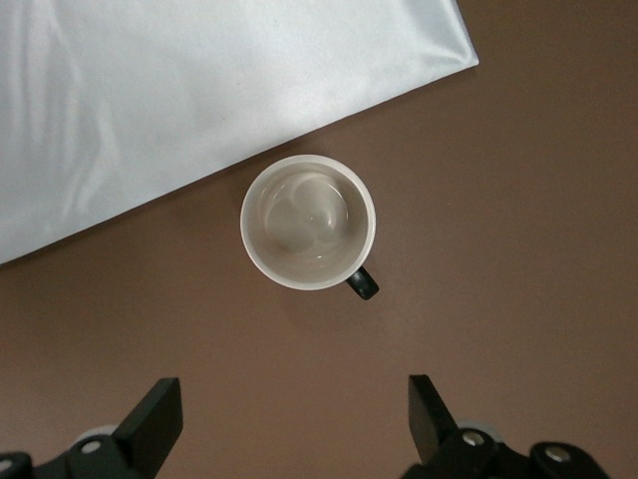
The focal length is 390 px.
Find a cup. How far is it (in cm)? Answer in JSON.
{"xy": [309, 220], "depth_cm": 35.7}
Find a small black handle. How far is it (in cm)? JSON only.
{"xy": [360, 281], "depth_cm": 29.4}
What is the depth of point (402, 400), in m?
0.378
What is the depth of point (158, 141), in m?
0.345
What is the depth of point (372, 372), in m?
0.374
